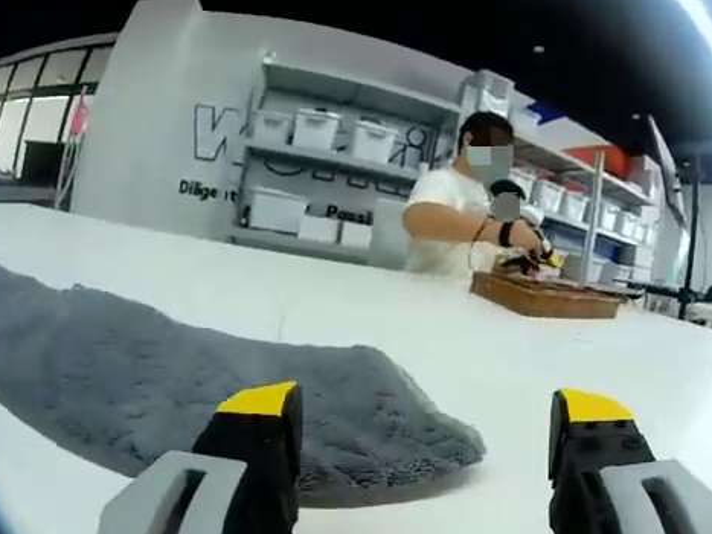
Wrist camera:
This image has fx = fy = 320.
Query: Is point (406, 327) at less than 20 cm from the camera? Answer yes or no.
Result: no
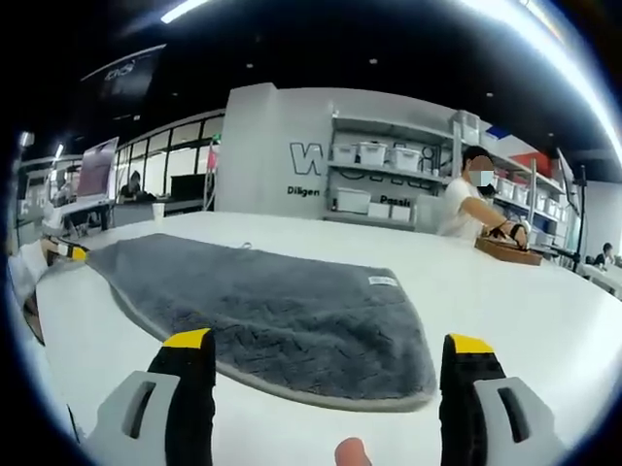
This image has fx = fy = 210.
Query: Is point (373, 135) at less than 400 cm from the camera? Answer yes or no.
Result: yes
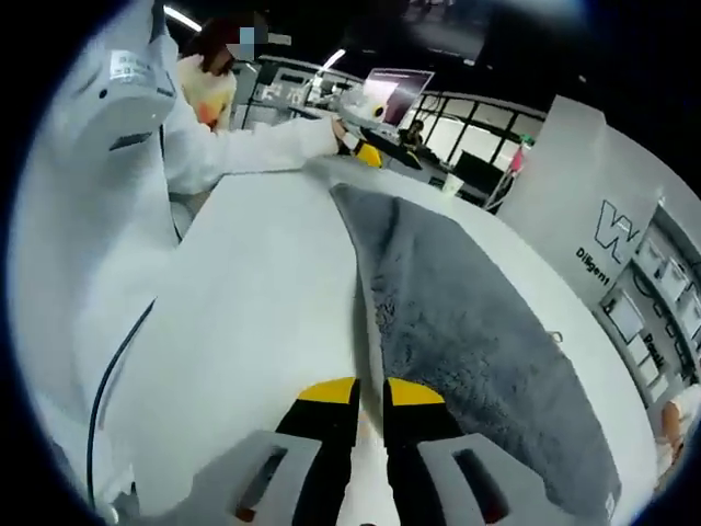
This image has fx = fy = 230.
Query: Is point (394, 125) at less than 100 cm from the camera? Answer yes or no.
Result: yes
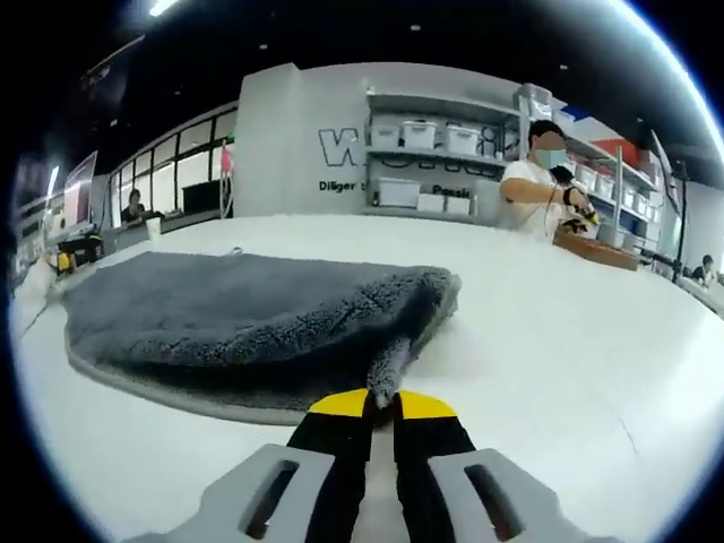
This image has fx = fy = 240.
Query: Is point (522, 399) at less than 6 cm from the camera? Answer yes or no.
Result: no
